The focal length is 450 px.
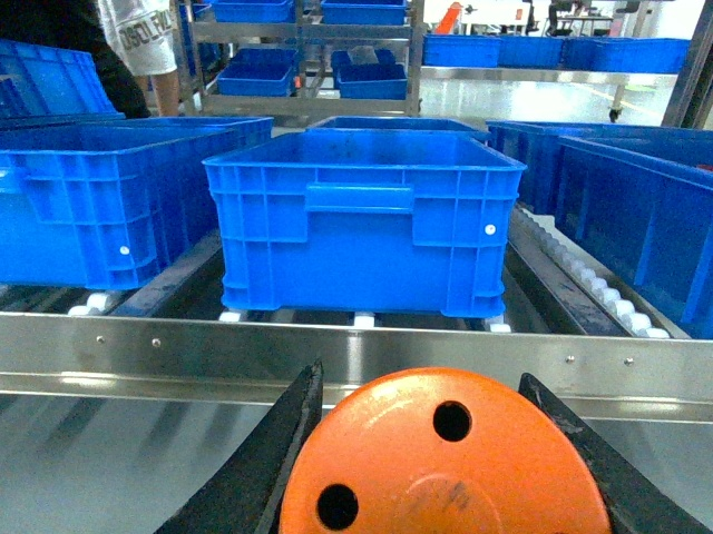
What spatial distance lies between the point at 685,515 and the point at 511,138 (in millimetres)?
1046

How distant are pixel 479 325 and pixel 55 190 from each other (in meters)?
0.491

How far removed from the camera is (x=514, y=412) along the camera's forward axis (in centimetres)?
6.8

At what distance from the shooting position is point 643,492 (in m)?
0.066

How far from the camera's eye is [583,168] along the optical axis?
71.9cm

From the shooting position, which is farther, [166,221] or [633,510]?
[166,221]

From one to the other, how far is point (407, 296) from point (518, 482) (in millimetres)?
423

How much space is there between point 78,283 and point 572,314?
0.563 meters

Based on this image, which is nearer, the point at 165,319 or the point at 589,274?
the point at 165,319

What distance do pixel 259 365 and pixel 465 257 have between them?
0.237 metres

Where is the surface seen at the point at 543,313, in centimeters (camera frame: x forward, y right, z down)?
(53.0, 21.5, 4.2)

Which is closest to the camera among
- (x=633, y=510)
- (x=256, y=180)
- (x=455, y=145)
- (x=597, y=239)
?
(x=633, y=510)

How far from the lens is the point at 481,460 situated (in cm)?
6.4

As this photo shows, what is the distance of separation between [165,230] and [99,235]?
0.289 ft

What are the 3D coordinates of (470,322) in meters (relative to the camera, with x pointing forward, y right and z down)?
(0.533, 0.129, 0.053)

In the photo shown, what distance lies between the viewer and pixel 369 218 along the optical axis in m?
0.446

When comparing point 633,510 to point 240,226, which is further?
point 240,226

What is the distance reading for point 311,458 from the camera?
6.5cm

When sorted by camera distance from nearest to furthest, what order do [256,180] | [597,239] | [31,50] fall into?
[256,180] < [597,239] < [31,50]

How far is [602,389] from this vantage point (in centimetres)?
45.8

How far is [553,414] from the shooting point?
0.080m

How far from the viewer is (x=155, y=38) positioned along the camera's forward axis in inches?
74.25

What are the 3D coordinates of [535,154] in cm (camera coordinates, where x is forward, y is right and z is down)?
(87.7, 34.1, -24.3)
